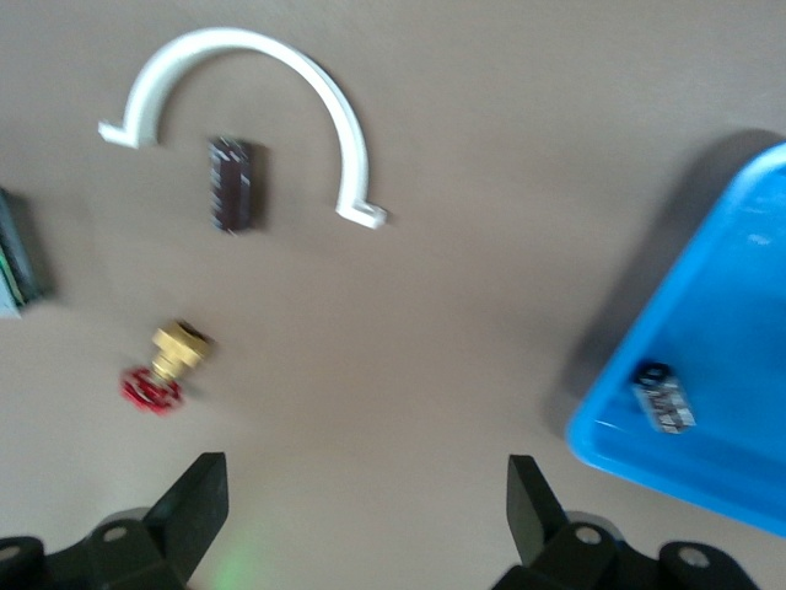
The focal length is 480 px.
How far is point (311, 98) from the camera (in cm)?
31.5
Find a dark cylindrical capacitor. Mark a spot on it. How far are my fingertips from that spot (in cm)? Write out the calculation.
Where the fingertips would meet: at (367, 480), depth: about 16.4 cm
Dark cylindrical capacitor: at (230, 154), depth: about 31.8 cm
Forward = object depth - fingertip depth = 31.8 - 16.4 = 15.4 cm
Right of the fingertips: about -10.1 cm
Down from the fingertips: about -16.0 cm
Straight-line distance = sqrt(forward^2 + right^2 + down^2) = sqrt(15.4^2 + (-10.1)^2 + (-16.0)^2) = 24.4 cm
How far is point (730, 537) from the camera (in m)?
0.43
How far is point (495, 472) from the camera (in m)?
0.43
